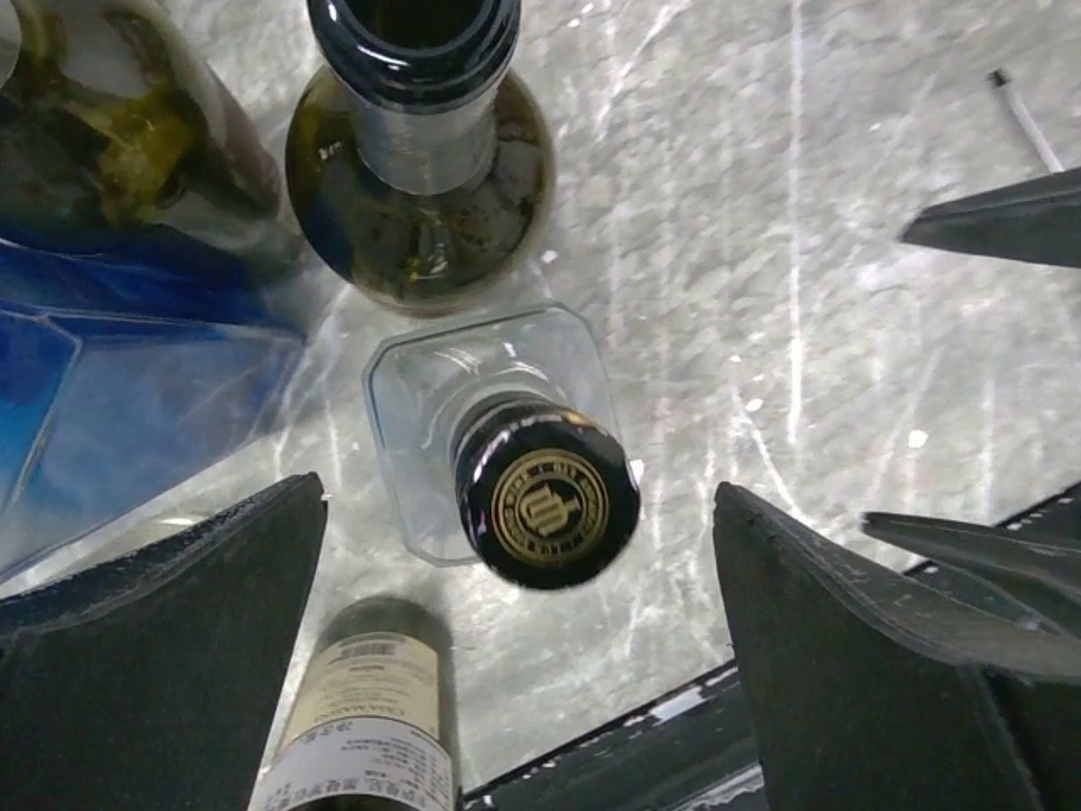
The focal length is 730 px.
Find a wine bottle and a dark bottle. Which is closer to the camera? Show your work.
Wine bottle: at (367, 752), depth ≈ 24.1 cm
Dark bottle: at (416, 144), depth ≈ 12.8 cm
Depths: 12.8 < 24.1
Closer to the camera: dark bottle
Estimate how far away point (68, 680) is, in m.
0.07
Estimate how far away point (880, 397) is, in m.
0.43
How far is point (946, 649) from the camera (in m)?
0.07
